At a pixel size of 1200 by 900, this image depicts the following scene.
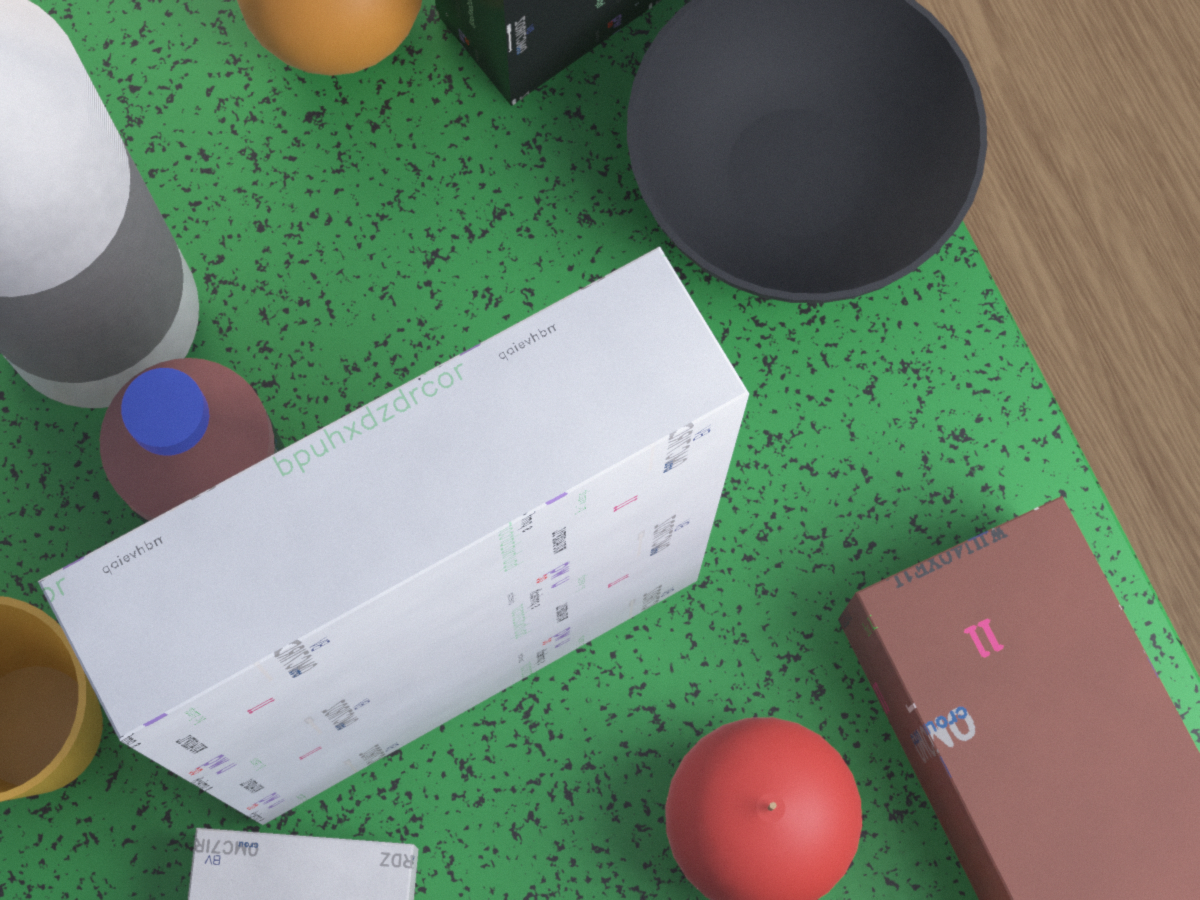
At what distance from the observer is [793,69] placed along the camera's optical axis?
996 millimetres

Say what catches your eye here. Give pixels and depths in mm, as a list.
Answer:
- box (415,548): 646 mm

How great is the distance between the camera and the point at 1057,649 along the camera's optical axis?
2.879 ft

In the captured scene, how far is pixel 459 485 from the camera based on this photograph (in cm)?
65.1

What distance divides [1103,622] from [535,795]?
0.244 m

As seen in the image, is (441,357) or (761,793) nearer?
(761,793)

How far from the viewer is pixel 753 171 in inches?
38.98

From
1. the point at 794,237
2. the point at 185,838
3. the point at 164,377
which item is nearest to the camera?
the point at 164,377

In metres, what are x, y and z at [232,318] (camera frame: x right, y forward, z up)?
(-0.162, 0.975, 0.058)

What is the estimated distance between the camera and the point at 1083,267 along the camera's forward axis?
175.1 centimetres

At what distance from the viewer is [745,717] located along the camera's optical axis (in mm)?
934

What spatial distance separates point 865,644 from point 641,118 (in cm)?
24.6

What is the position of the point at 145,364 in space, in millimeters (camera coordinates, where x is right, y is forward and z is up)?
(-193, 936, 36)

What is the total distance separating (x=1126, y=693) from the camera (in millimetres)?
873

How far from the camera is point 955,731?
86.9cm

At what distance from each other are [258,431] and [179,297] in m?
0.112

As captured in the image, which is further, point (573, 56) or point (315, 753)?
point (573, 56)

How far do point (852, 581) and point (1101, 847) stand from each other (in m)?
0.159
